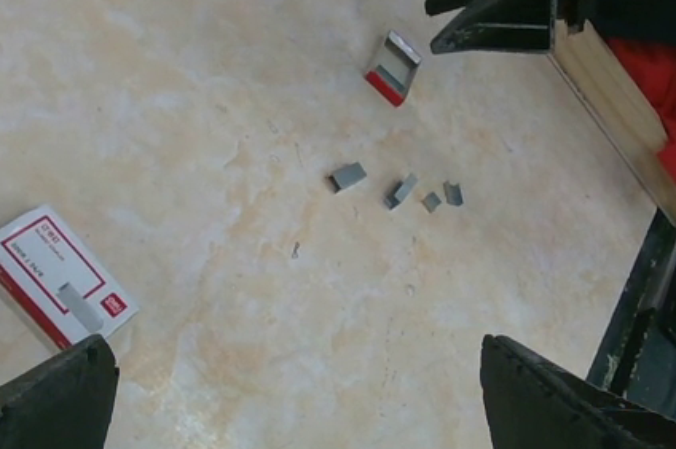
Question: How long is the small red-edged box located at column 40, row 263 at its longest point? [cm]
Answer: 6.7 centimetres

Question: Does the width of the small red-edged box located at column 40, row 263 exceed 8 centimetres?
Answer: No

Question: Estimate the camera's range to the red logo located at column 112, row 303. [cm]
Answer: 29.5 centimetres

